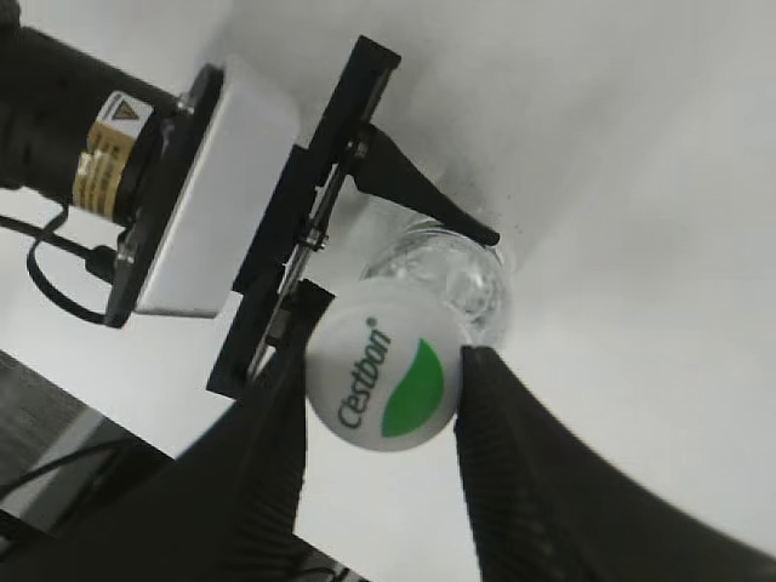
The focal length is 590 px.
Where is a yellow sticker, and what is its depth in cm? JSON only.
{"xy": [123, 118], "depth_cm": 21.7}
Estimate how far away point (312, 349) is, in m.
0.116
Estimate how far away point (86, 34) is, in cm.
32.6
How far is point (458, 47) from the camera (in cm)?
29.9
